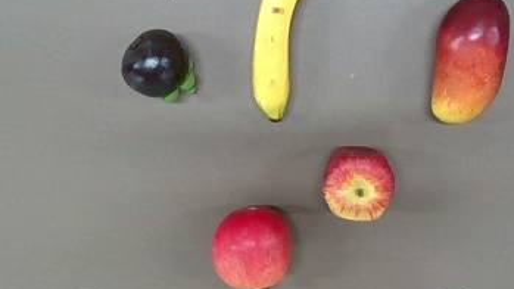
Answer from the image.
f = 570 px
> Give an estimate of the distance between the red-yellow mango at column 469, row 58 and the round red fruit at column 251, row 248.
roughly 25.9 centimetres
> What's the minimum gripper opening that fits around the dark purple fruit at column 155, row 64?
roughly 6.3 centimetres
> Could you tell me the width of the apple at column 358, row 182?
roughly 6.4 centimetres
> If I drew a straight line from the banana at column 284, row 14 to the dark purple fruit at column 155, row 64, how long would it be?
roughly 12.3 centimetres
